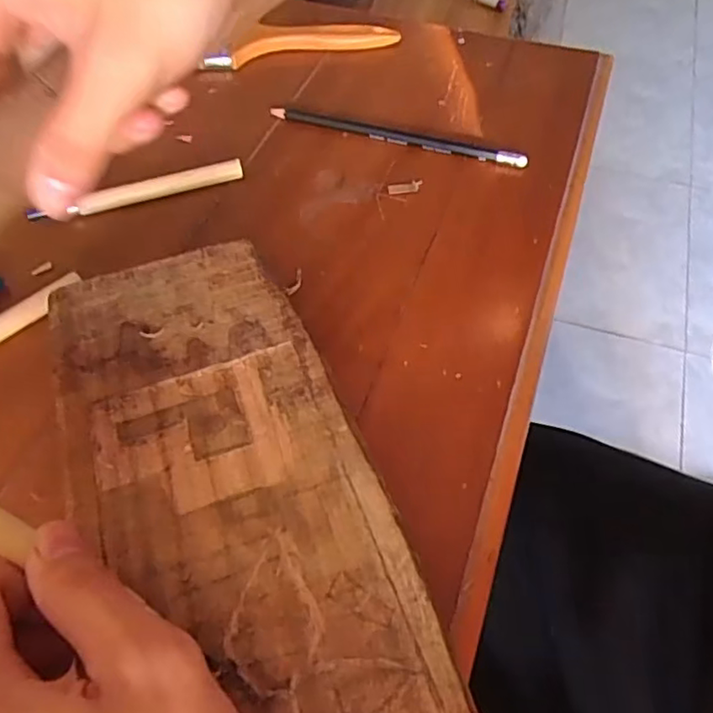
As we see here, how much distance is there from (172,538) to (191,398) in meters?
0.060

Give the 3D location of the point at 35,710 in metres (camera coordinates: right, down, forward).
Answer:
(-0.075, 0.082, 0.142)

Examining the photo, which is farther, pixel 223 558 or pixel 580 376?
pixel 580 376

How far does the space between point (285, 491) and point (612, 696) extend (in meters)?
0.200

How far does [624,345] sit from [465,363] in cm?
99.2

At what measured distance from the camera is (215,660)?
0.640 feet

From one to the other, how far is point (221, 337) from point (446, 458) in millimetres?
115

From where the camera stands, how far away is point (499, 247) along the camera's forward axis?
14.07 inches

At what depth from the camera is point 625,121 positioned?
1519 millimetres

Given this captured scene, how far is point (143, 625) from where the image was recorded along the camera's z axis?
15.9cm

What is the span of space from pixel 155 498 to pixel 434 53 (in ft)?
1.334

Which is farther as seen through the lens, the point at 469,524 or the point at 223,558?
the point at 469,524

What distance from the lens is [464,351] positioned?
12.35 inches

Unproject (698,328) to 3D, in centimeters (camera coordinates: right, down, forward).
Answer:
(67.1, -5.5, 119.8)

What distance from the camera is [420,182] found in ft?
1.270

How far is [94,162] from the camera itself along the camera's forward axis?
21.3 centimetres

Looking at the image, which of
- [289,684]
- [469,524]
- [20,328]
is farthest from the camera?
[20,328]

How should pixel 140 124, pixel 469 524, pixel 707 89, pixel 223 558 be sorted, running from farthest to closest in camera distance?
pixel 707 89 → pixel 469 524 → pixel 140 124 → pixel 223 558

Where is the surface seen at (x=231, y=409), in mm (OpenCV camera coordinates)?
(-51, 22, 249)

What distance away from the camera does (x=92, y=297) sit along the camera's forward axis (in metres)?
0.287

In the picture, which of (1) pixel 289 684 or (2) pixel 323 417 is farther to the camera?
(2) pixel 323 417

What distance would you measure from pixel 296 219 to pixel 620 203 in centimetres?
122.6

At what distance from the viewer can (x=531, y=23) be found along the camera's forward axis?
1.069m
